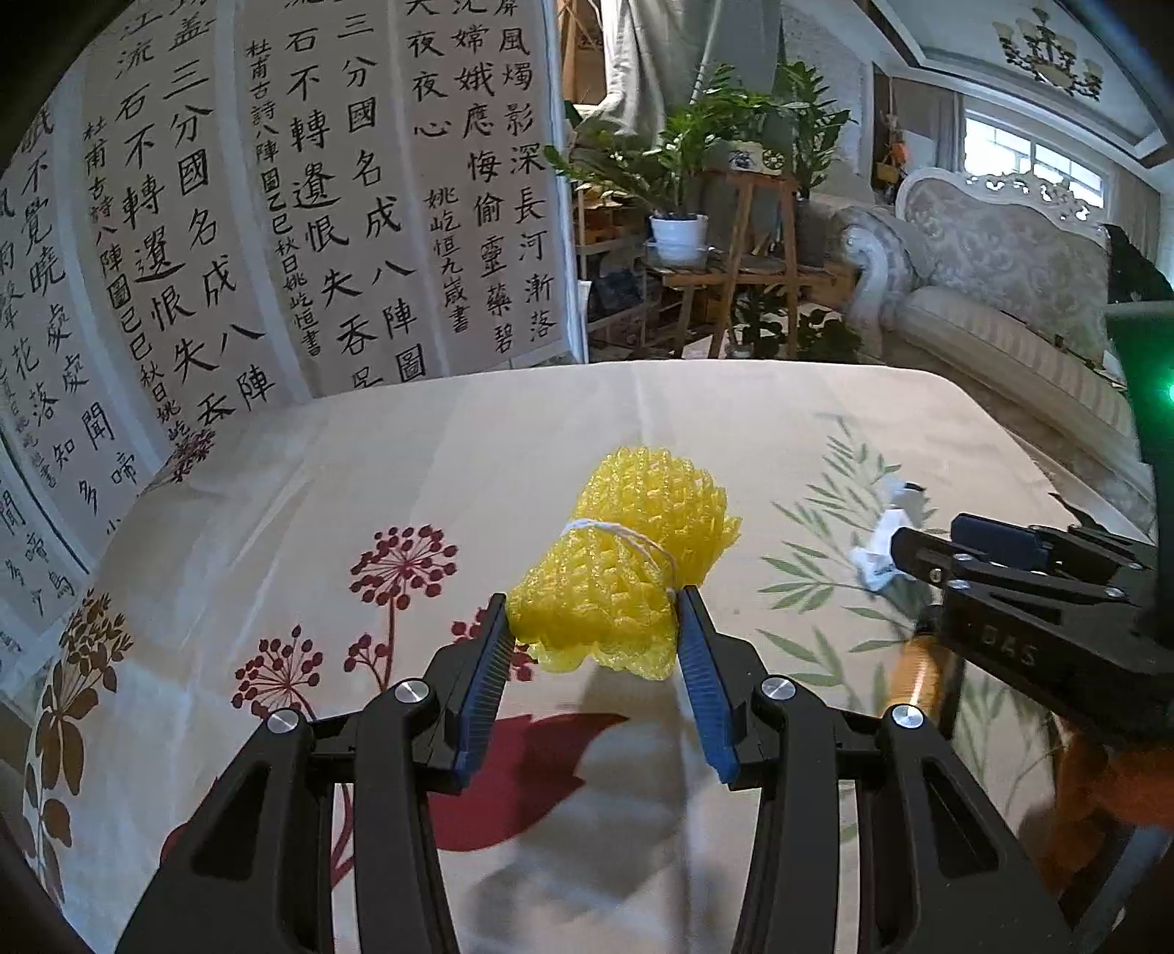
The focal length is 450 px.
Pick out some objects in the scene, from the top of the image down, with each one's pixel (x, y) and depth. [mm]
green potted plant: [663, 176]; 955 mm
white flower pot: [680, 243]; 1009 mm
green potted plant: [759, 332]; 1245 mm

